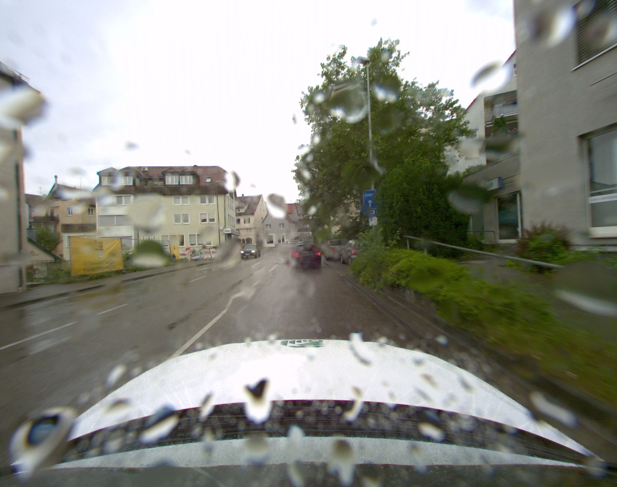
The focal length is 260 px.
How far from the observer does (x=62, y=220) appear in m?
43.4

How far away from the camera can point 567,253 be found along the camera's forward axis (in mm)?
5549

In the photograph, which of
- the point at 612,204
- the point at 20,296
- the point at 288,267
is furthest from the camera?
the point at 288,267

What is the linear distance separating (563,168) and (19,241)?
16994 mm

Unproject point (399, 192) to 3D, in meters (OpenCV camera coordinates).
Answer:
(3.21, -1.80, 9.53)

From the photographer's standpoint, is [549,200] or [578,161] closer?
[578,161]

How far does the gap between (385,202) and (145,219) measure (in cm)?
3760

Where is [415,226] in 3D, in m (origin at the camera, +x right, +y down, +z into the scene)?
(3.54, -0.56, 8.91)

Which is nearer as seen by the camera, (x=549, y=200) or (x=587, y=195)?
(x=587, y=195)

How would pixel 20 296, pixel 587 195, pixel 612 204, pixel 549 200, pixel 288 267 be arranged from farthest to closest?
pixel 288 267, pixel 20 296, pixel 549 200, pixel 587 195, pixel 612 204

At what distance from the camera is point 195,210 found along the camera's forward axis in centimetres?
3774

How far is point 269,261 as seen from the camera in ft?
70.3

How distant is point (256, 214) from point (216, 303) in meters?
68.2

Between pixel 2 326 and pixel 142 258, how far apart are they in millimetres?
10552

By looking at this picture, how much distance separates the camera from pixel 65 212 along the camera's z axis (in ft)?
143

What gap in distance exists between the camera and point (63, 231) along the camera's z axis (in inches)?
1390

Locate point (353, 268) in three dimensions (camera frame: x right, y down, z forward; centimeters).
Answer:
(181, 102, 1087)

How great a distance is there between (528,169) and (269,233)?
65361 millimetres

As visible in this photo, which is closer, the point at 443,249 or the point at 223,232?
the point at 443,249

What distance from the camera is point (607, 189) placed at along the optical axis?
6526 millimetres

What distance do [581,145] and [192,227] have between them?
1538 inches

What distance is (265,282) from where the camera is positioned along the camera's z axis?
10.1 meters

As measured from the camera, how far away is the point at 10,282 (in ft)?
28.5
